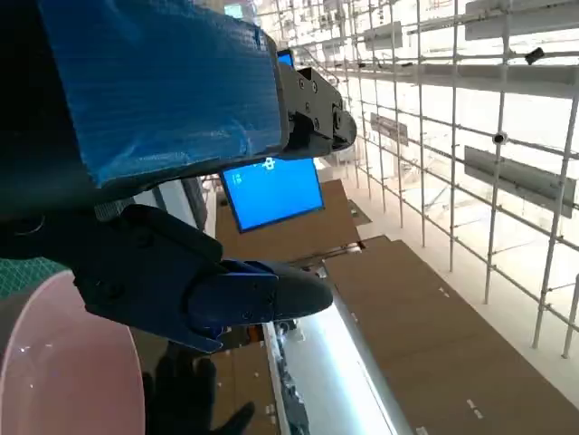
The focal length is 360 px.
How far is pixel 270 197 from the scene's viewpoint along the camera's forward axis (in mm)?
1287
